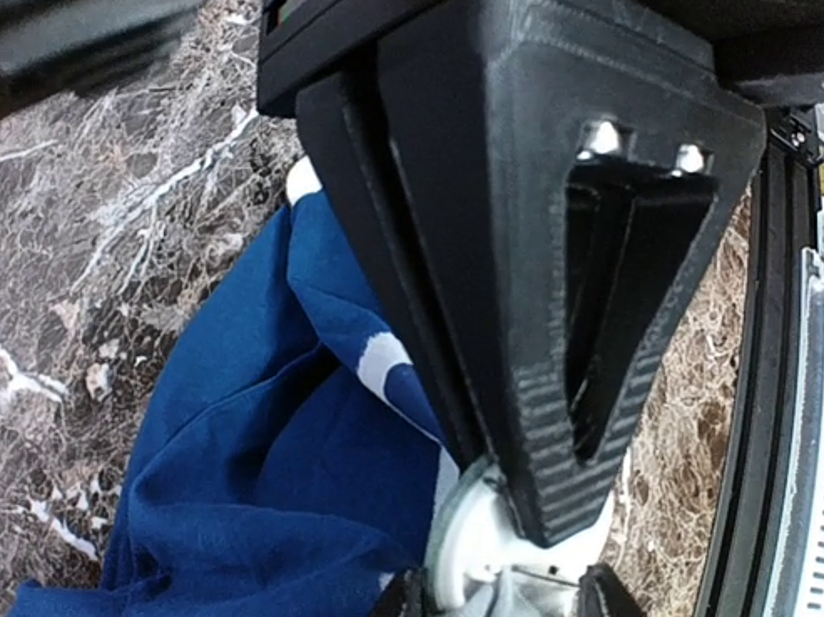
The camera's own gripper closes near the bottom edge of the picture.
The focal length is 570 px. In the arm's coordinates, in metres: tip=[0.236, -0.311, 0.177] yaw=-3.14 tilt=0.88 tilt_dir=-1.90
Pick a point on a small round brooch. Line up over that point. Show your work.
Small round brooch: pixel (463, 542)
Spot straight below the gripper: (504, 589)
Offset right in the image: about -0.012 m
Offset up in the image: about 0.010 m
Image right, in the arm's axes = (cos(yaw), sin(yaw)) = (cos(-3.14), sin(-3.14)) = (-1.000, -0.002)
Image up, in the arm's axes = (-sin(yaw), cos(yaw)) = (0.002, -1.000)
Move = offset right * image right + offset up * image up = -0.012 * (-1.000, -0.002) + 0.010 * (0.002, -1.000) = (0.012, -0.010) m
Goal = tip + move = (0.236, -0.311) + (0.012, -0.010) = (0.248, -0.321) m
Length of the move = sqrt(0.012^2 + (-0.010)^2) = 0.016 m
Lined up already (within 0.02 m)? 0.016 < 0.02, so yes
